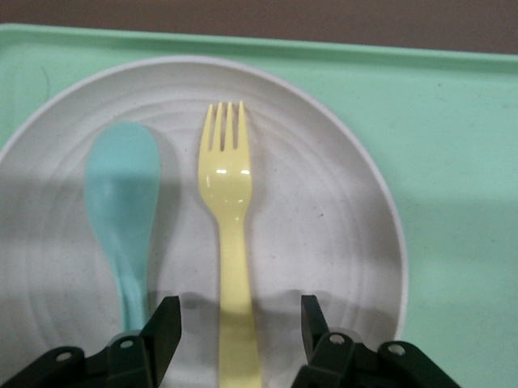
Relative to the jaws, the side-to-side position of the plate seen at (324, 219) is 4 centimeters right.
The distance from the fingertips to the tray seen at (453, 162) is 13 centimeters.
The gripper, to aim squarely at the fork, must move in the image up.
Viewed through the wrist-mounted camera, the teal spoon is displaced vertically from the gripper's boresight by 6 centimeters up.
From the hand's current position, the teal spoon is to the left.
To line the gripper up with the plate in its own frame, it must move 5 centimeters up.
